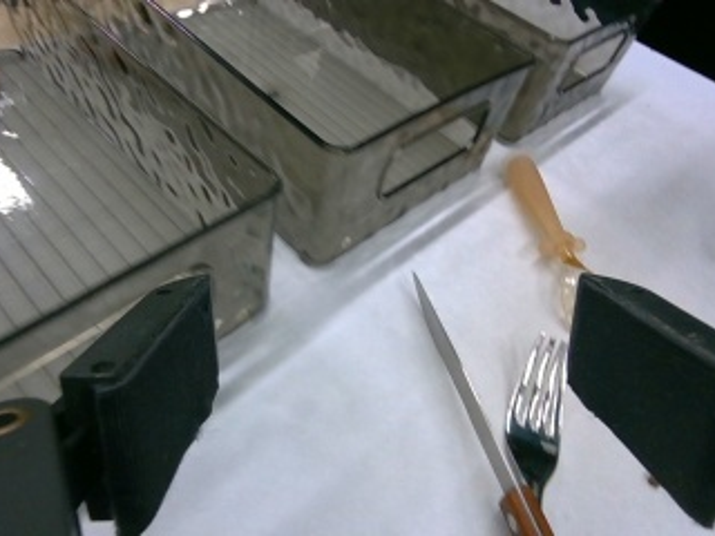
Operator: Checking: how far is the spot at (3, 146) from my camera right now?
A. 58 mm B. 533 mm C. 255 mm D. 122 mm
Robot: C
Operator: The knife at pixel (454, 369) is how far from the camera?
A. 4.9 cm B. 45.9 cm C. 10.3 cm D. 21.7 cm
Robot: D
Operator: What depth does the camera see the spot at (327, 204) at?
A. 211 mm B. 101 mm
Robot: A
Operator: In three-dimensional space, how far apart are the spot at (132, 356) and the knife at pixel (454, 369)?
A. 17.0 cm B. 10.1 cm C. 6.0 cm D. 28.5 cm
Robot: A
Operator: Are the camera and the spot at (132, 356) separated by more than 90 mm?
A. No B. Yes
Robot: A
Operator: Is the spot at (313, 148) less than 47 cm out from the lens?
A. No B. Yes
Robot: B
